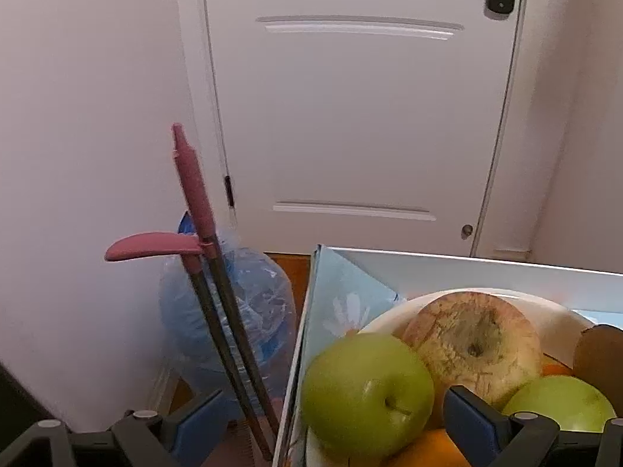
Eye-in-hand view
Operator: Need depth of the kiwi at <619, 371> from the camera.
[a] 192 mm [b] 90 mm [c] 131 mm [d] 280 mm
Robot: a
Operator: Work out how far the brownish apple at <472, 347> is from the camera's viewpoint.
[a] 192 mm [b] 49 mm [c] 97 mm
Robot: a
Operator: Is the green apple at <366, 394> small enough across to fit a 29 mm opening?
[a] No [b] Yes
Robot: a
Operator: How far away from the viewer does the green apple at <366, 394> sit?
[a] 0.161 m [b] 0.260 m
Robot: a
